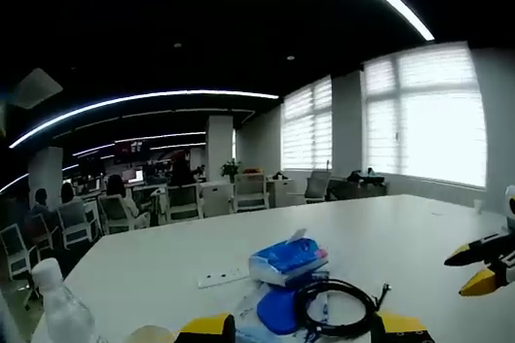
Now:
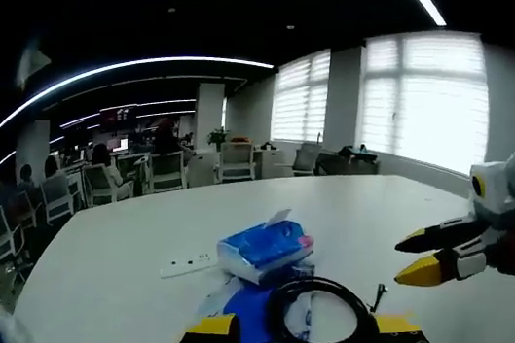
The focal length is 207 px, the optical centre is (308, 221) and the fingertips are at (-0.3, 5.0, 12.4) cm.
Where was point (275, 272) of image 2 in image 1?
[297, 278]
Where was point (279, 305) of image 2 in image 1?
[301, 302]
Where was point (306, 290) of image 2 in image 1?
[323, 290]
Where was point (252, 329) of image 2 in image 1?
[281, 319]
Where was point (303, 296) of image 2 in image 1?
[321, 295]
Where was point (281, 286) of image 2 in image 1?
[303, 287]
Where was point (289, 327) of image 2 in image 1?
[311, 316]
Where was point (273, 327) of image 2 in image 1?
[298, 317]
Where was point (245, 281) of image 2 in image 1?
[273, 285]
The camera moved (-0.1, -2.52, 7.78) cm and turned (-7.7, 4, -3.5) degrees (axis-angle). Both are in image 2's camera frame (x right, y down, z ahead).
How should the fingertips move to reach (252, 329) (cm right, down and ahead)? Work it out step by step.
Match in image 1: (281, 319)
Lens distortion: too large to triangulate
Depth by eye ≈ 20.9 cm
Right of the camera ≈ -6.5 cm
Down from the camera ≈ 12.5 cm
From the fingertips = (right, down, depth) − fingertips = (-6.5, 12.5, 20.9) − (-0.3, 5.0, 12.4) = (-6.2, 7.5, 8.5) cm
Between the fingers? no
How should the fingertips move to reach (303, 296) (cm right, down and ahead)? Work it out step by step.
Match in image 1: (321, 295)
Lens distortion: small
With the camera's turn undone = (321, 295) rotated by (7.7, -4, 3.5) degrees = (303, 265)
Shift in y = 265 − 296 = -31 px
Pixels from centre = 265 − 221 = 44 px
Depth = (focal length × move down − pixels from centre × move ahead) ÷ shift = (207 × (-2.52) − 44 × 7.78) ÷ (-31) = (-521.64 − 342.32) ÷ (-31) = -863.96 ÷ (-31) = 27.9 cm
Right of the camera ≈ -0.7 cm
Down from the camera ≈ 10.7 cm
From the fingertips = (right, down, depth) − fingertips = (-0.7, 10.7, 27.9) − (-0.3, 5.0, 12.4) = (-0.4, 5.7, 15.5) cm
Between the fingers? no
